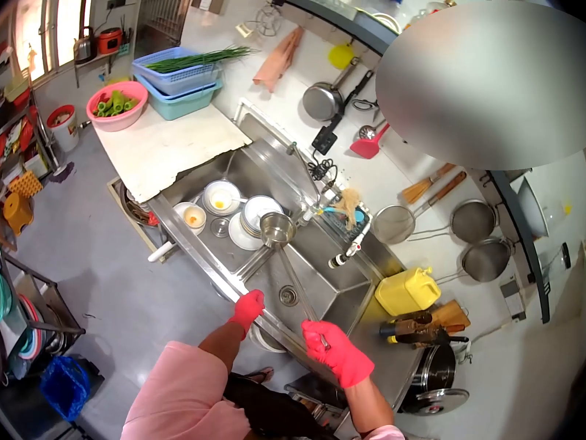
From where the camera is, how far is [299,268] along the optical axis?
1.22 metres

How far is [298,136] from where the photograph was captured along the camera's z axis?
0.96m

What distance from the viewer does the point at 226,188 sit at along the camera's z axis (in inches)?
43.25

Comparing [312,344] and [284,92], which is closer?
[312,344]

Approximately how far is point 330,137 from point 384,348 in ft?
3.29

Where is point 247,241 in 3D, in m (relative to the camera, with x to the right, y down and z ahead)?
(-0.231, 0.107, 1.117)

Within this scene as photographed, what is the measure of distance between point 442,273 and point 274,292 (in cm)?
89.0

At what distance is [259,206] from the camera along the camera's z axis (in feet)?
3.43

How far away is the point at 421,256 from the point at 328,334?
2.921 ft

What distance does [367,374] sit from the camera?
0.36 m

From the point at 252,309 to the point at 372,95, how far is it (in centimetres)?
82.0

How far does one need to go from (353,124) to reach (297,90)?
0.28 meters

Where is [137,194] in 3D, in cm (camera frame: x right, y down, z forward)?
(-58.6, -9.8, 70.3)

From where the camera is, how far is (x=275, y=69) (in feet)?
2.34

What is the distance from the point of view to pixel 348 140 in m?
0.84

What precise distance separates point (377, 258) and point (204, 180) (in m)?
0.98

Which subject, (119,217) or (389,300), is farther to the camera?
(119,217)

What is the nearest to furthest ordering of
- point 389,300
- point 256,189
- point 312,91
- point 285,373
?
point 312,91
point 389,300
point 256,189
point 285,373

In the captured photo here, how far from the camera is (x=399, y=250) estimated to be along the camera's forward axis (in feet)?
3.56

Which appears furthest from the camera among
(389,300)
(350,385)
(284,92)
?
(389,300)

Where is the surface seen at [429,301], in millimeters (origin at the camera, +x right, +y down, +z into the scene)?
(600, 351, 807)

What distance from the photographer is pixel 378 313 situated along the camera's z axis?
95.9 cm

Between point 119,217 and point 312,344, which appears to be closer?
point 312,344
